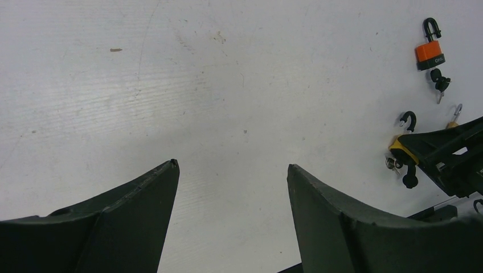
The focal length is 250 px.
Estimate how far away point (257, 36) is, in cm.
33.7
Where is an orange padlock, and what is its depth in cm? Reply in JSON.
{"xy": [430, 55], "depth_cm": 42.4}
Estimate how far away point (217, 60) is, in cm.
32.1
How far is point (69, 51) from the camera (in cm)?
26.7
